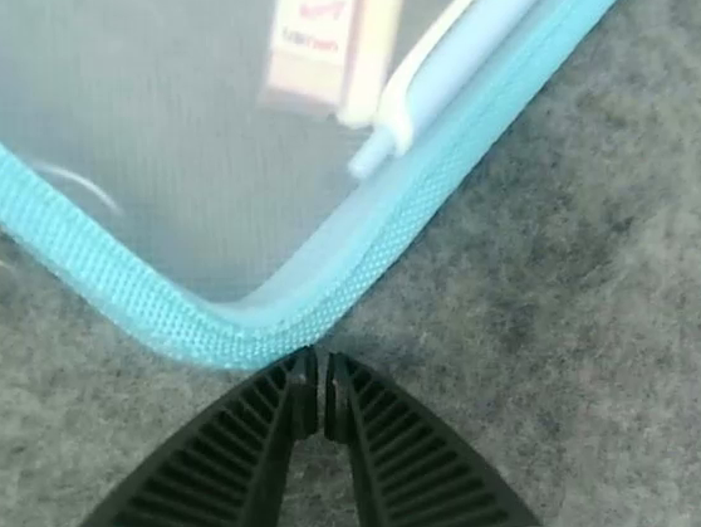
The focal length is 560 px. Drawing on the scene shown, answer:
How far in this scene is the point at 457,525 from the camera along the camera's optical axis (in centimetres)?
8.0

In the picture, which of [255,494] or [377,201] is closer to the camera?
[255,494]

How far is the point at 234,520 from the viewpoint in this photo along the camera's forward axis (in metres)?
0.083

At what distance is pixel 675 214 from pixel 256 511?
13.6cm

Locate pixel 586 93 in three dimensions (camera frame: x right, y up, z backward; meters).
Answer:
(0.063, 0.045, -0.152)

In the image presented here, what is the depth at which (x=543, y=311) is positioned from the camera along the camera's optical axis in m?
0.147

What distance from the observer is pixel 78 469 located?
0.122m

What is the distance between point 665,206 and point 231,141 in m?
0.118

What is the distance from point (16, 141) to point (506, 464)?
5.36 inches

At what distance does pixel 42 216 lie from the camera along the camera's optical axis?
0.104 m

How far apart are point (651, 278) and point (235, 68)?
0.398 ft

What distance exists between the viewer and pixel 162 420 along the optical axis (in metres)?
0.126

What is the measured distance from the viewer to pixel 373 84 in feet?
0.454

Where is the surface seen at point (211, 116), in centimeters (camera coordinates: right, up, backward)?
(-3.1, 3.3, -13.1)

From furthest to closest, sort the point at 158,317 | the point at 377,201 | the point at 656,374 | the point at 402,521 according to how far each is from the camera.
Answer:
1. the point at 656,374
2. the point at 377,201
3. the point at 158,317
4. the point at 402,521

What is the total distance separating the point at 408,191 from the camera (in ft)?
0.425

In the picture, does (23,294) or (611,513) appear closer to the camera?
(23,294)

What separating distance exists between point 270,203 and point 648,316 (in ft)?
0.350

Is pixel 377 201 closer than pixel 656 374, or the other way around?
pixel 377 201

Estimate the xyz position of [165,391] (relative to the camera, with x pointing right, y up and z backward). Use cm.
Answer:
(-4.1, -2.8, -12.6)

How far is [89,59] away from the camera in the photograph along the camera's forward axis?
0.125 m

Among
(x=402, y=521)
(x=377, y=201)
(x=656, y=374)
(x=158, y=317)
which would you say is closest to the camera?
(x=402, y=521)

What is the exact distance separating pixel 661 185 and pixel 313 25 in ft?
0.338
